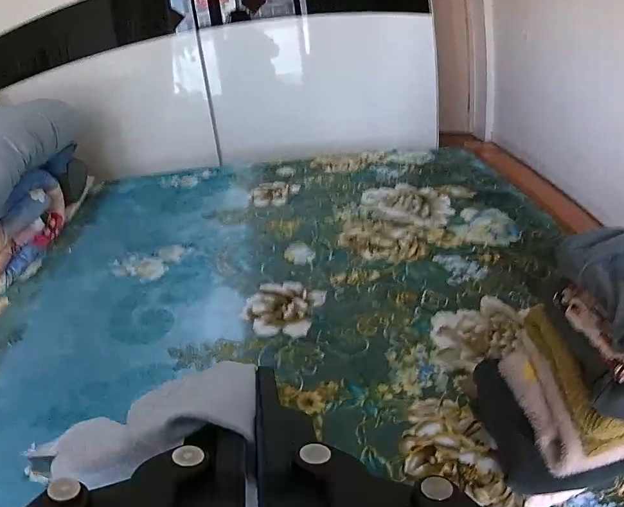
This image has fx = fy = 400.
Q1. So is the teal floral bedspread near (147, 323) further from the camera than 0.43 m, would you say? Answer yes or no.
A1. yes

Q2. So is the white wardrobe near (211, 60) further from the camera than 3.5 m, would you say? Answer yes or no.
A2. no

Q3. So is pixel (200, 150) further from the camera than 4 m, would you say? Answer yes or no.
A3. no

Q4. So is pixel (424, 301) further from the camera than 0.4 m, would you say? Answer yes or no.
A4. yes

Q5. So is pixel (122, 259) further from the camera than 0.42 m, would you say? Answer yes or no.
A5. yes

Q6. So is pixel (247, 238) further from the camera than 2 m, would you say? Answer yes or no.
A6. no

